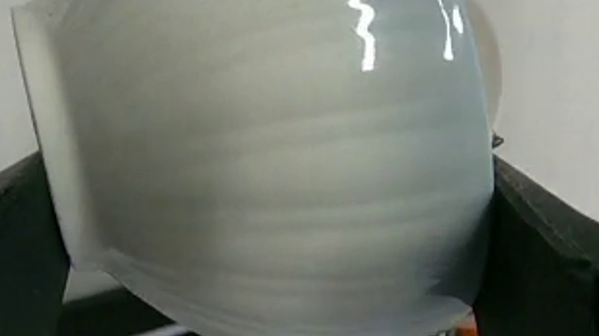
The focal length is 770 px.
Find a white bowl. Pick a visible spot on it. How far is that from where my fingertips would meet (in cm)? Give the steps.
Where the fingertips would meet: pixel (267, 162), depth ≈ 14.9 cm
White bowl: pixel (251, 67), depth ≈ 11.5 cm
Forward = object depth - fingertip depth = 11.5 - 14.9 = -3.4 cm
Right of the fingertips ≈ -0.1 cm
Down from the fingertips ≈ -1.9 cm
Distance = √(forward² + right² + down²) = √((-3.4)² + (-0.1)² + (-1.9)²) = 3.9 cm
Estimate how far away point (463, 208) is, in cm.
12.1
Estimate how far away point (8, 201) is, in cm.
11.2
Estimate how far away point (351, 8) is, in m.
0.116
